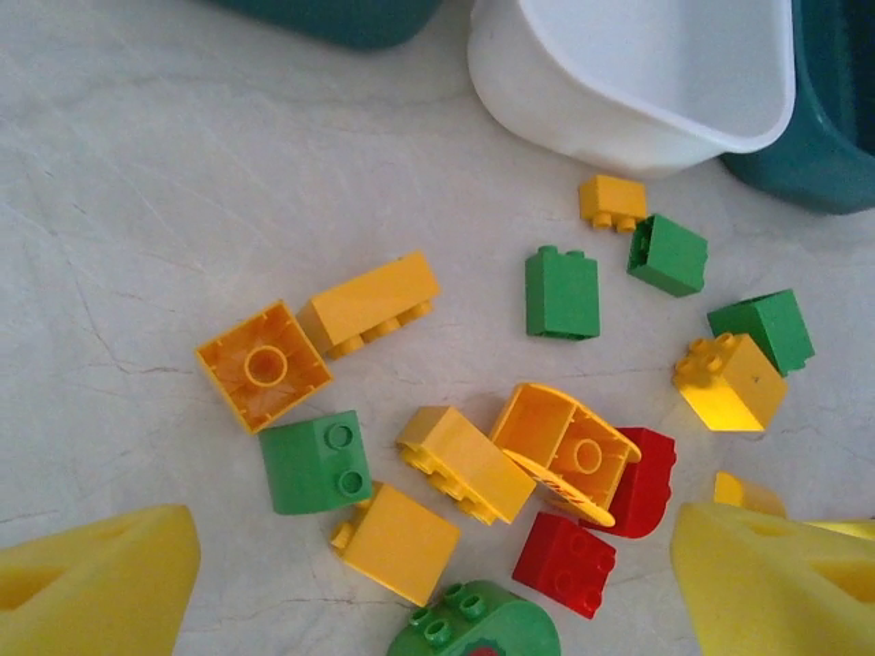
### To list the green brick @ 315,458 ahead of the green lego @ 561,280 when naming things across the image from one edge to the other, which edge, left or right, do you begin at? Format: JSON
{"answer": "left"}

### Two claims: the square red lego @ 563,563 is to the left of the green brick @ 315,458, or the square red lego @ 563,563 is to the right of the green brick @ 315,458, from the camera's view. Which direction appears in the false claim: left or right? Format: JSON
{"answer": "left"}

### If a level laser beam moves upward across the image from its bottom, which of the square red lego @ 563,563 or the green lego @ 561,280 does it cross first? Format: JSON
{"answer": "the square red lego"}

